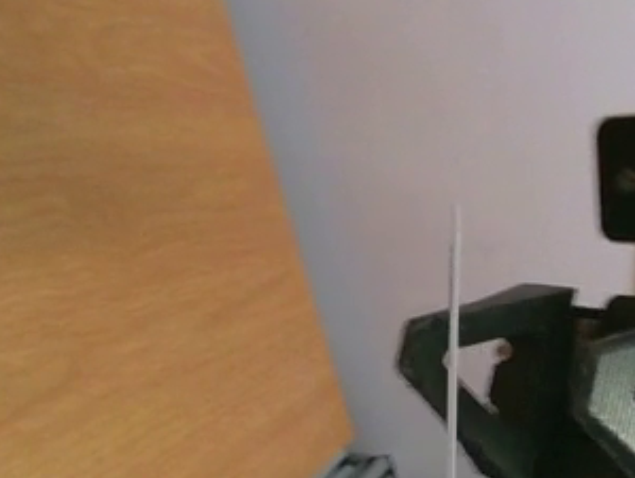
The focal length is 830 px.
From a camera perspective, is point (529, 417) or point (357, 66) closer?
point (529, 417)

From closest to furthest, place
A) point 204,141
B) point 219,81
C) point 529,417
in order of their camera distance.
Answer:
point 529,417 → point 204,141 → point 219,81

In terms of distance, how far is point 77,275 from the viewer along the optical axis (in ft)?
1.559

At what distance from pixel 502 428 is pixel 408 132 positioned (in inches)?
20.42

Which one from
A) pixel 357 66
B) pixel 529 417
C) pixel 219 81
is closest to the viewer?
pixel 529 417

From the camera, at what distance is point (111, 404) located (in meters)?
0.468

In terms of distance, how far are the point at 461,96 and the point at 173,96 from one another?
24.6 centimetres

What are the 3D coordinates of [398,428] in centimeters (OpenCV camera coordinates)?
(7.7, 18.0, 78.0)

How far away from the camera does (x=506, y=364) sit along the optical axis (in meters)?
0.260

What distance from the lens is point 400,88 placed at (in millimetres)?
738

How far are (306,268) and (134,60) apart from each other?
24.5 centimetres

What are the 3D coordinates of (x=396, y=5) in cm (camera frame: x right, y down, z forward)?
(7.0, -20.0, 73.4)

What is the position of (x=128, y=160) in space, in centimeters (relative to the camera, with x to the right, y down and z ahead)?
(-11.6, -4.8, 55.1)

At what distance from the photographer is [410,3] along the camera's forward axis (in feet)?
2.392

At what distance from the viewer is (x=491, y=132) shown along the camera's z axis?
0.714 m

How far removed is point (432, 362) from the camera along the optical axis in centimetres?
21.7

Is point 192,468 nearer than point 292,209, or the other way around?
point 192,468

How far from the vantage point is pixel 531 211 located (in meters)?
0.709

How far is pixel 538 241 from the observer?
0.709 m

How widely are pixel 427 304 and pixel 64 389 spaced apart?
386mm

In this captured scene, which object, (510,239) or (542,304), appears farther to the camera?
(510,239)

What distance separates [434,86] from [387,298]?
19.3 centimetres

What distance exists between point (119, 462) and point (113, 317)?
0.082m
